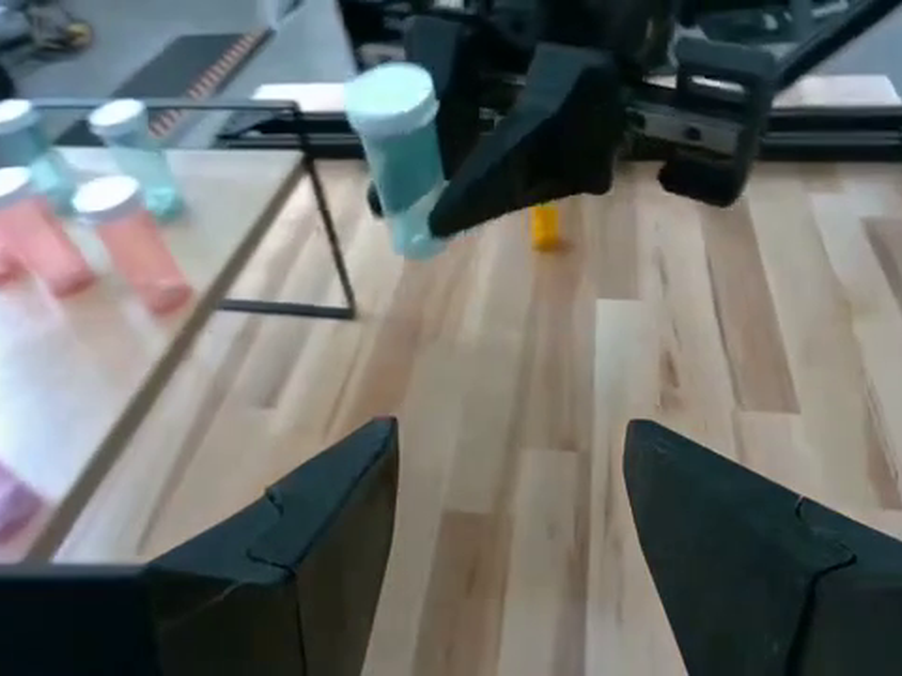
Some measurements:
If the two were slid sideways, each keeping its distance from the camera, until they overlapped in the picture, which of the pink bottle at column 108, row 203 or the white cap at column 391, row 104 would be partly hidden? The pink bottle.
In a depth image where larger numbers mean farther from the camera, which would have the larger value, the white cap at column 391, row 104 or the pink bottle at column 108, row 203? The pink bottle.
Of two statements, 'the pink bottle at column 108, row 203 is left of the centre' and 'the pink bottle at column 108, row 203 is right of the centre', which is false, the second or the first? The second.
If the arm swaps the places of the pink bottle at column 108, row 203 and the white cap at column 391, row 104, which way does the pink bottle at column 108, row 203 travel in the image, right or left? Right.
